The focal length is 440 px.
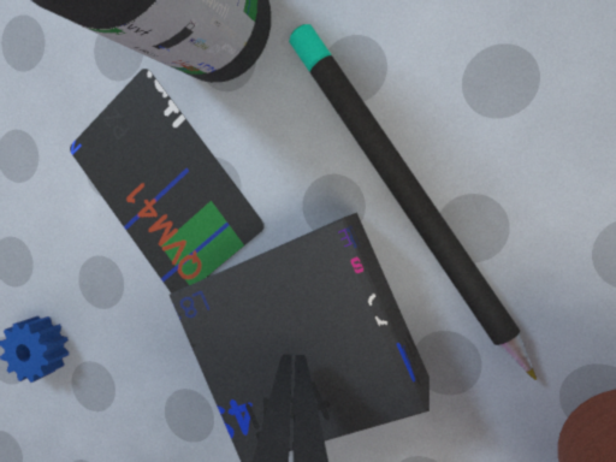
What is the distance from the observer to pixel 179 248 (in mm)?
191

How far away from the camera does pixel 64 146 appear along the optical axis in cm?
20.3

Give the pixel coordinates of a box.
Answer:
(315, 318)

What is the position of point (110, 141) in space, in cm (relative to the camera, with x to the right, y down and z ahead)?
(-8.7, -3.9, 19.5)

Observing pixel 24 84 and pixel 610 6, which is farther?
pixel 24 84

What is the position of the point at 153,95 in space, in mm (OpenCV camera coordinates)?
(-65, -57, 187)

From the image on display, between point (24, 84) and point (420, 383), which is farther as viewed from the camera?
point (24, 84)

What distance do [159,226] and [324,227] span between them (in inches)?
3.33

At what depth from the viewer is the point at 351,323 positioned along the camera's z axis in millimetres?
145

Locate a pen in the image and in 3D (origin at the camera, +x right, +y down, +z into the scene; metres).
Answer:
(410,195), at (0.036, -0.012, 0.154)

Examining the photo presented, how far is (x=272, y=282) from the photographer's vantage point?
151mm

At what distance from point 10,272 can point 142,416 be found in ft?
0.317

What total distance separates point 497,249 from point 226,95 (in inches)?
4.70

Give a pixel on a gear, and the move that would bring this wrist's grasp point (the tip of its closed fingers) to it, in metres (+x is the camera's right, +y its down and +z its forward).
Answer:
(34, 348), offset (-0.120, 0.012, 0.060)

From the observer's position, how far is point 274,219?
0.179m

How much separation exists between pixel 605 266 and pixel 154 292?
17.6cm

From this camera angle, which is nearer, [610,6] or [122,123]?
[610,6]

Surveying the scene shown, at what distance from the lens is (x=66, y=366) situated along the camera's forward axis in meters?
0.215

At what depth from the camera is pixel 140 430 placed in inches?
8.14

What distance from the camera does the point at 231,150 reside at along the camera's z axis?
181 mm

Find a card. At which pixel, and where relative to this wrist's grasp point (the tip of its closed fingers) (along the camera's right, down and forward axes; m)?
(165, 184), offset (-0.056, -0.061, 0.046)
